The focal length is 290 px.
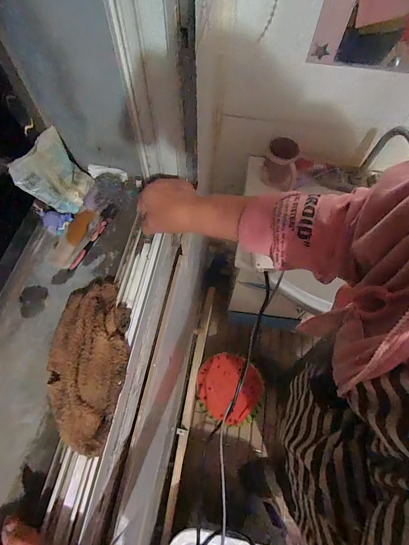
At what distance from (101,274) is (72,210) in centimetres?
14.9

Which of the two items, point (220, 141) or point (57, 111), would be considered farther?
point (220, 141)

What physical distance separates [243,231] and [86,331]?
0.264 metres

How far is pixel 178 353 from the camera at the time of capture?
3.510 feet

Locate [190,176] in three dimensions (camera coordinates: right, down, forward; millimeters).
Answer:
(-27, -192, 568)

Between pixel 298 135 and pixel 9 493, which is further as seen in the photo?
pixel 298 135

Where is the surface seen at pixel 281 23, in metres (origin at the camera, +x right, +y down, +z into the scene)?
(0.151, -0.488, 0.554)

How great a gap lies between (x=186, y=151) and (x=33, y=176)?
0.908 ft

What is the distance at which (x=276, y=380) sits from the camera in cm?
115.1

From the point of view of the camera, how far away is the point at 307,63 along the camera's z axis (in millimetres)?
616

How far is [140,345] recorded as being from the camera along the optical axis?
1.519ft

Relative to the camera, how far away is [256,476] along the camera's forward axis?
3.600ft

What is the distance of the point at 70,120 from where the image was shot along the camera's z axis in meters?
0.489

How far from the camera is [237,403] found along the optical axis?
109.6cm

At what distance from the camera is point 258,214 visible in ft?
1.272

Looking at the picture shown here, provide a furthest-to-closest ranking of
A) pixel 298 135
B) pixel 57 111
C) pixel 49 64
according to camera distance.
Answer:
1. pixel 298 135
2. pixel 57 111
3. pixel 49 64

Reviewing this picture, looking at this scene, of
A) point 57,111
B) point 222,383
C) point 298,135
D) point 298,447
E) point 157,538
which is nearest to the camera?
point 298,447

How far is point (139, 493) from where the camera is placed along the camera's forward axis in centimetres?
83.7

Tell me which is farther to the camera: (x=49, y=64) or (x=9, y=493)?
(x=49, y=64)

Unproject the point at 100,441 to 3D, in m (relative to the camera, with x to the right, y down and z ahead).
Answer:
(-0.126, 0.205, 0.357)

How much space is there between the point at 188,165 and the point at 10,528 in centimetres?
56.0

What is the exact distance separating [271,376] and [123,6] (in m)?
1.154

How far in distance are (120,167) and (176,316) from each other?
0.658 m
